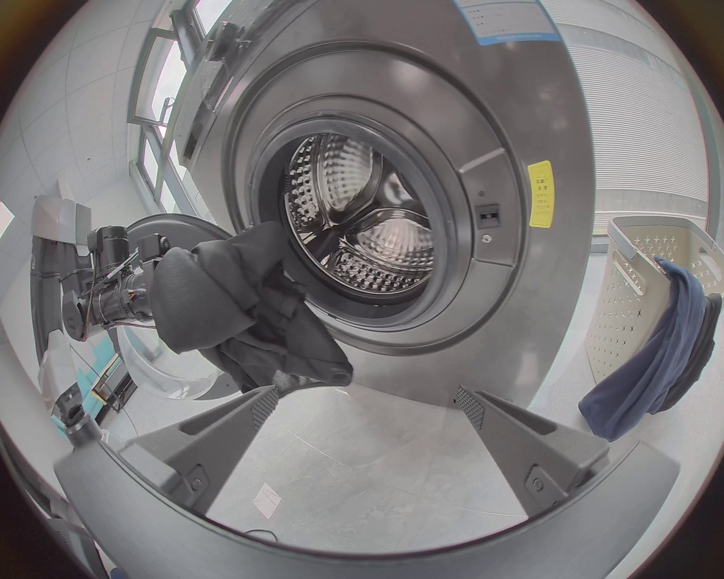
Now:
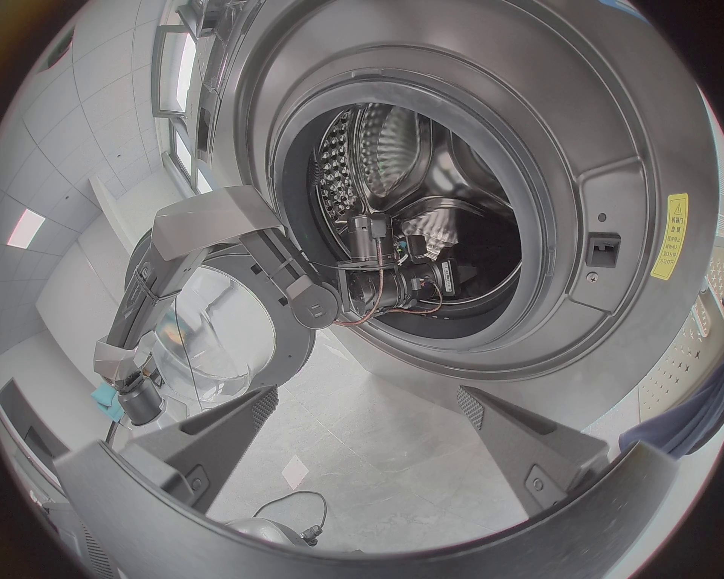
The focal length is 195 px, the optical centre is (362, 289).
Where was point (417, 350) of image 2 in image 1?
[371, 336]
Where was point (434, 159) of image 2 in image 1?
[384, 178]
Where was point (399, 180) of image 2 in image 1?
[355, 196]
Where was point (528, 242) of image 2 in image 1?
[435, 221]
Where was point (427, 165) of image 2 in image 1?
[378, 183]
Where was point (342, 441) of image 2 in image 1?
[310, 444]
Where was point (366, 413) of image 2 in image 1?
[331, 414]
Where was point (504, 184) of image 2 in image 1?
[413, 184]
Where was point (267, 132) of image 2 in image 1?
[251, 149]
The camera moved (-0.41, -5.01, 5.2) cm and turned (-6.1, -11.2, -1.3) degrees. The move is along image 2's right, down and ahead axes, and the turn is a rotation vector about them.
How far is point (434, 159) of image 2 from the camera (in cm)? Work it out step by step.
In image 1: (384, 178)
Lens distortion: too large to triangulate
Depth ≈ 32.6 cm
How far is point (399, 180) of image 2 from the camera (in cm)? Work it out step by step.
In image 1: (355, 196)
Lens distortion: too large to triangulate
Depth ≈ 41.8 cm
